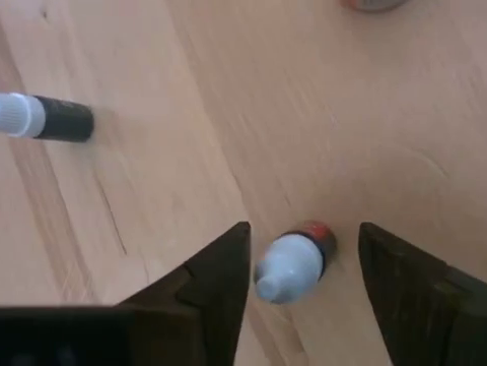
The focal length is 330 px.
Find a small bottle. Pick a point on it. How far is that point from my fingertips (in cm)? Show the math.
Where the fingertips would meet: at (311, 238), depth ≈ 10.9 cm
Small bottle: at (24, 116), depth ≈ 13.2 cm
Forward = object depth - fingertip depth = 13.2 - 10.9 = 2.3 cm
Right of the fingertips ≈ -11.3 cm
Down from the fingertips ≈ -4.5 cm
Straight-line distance = √(forward² + right² + down²) = √(2.3² + (-11.3)² + (-4.5)²) = 12.4 cm
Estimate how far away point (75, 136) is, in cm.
15.7
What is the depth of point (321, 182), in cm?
12.6
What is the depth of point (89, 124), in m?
0.16
